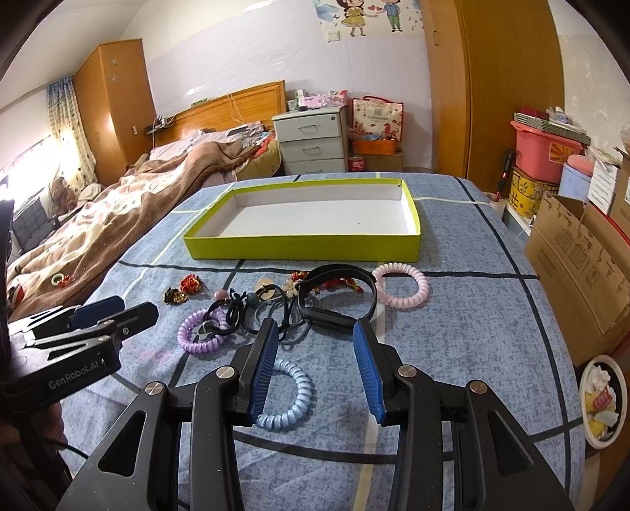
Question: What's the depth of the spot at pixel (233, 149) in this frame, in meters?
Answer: Its depth is about 1.288 meters.

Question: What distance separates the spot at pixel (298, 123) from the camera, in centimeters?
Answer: That's 124.7 centimeters.

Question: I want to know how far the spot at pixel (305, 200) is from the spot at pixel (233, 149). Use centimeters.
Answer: Close to 116.1 centimeters.

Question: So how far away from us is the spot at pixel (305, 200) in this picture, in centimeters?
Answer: About 37.3 centimeters.

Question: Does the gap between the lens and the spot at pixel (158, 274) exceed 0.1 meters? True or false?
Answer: True.

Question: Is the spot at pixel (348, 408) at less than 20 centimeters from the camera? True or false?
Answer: True.

